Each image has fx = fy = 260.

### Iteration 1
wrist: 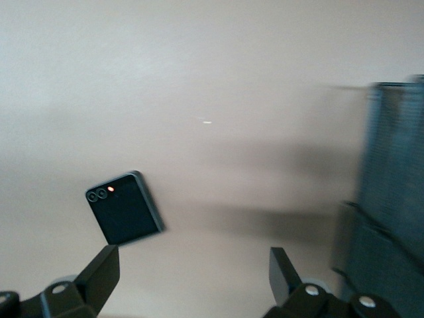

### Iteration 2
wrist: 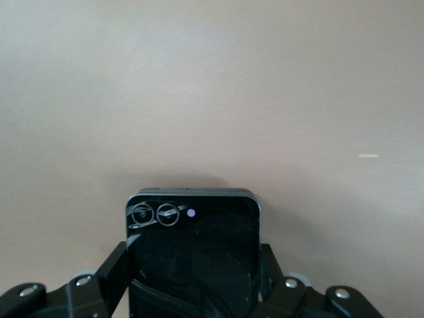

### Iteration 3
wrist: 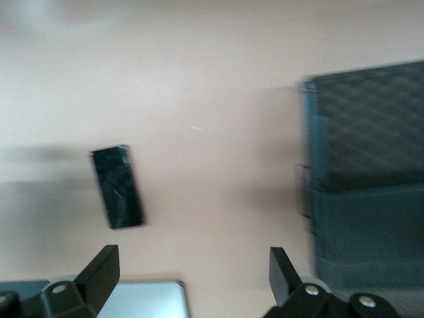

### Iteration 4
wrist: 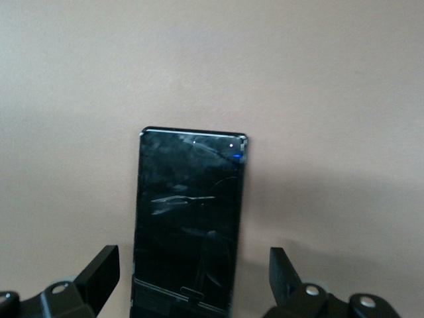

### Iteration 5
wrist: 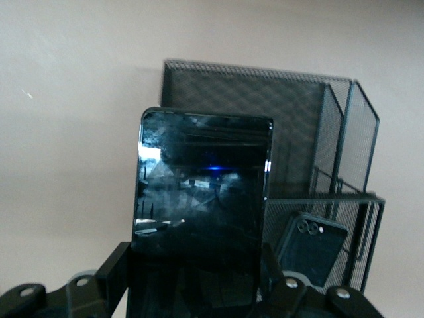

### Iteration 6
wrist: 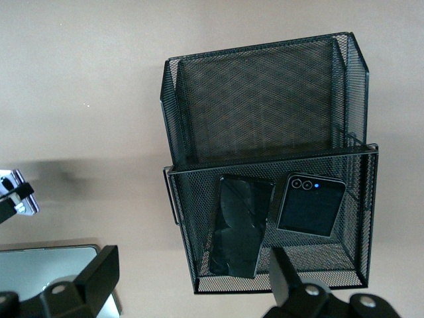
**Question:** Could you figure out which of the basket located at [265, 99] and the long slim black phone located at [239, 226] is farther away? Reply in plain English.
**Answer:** That's the basket.

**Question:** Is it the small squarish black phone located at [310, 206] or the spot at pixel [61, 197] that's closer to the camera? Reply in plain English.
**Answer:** It looks like the small squarish black phone located at [310, 206] is nearer.

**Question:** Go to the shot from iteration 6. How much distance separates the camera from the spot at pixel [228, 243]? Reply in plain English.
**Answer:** Maybe 36cm.

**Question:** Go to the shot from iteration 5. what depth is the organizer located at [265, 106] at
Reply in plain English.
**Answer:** Approximately 39cm.

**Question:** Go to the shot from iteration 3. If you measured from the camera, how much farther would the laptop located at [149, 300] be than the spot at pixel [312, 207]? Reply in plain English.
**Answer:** Around 16cm, I think.

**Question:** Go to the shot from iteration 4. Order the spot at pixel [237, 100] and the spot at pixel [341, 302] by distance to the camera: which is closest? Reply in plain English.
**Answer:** Looks like the spot at pixel [341, 302].

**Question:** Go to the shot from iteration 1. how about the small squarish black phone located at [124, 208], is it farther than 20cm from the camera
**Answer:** Yes

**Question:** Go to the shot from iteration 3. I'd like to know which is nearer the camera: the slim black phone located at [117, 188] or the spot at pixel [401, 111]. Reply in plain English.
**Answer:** The spot at pixel [401, 111], I think.

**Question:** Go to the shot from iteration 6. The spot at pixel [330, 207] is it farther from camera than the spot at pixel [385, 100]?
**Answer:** No

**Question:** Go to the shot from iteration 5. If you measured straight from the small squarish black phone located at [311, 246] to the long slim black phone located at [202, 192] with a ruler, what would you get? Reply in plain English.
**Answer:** The distance is about 20cm.

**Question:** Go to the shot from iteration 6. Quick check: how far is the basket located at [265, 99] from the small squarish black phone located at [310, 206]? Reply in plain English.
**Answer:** Roughly 19cm.

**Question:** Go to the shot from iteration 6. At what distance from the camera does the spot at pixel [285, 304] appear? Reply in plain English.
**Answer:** Its depth is about 10cm.

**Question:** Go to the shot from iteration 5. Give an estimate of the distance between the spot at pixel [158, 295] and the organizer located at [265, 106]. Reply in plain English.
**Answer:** Looks like 31cm.

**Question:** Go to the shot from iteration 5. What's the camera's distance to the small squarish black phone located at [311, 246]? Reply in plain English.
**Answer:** Estimated at 29cm.

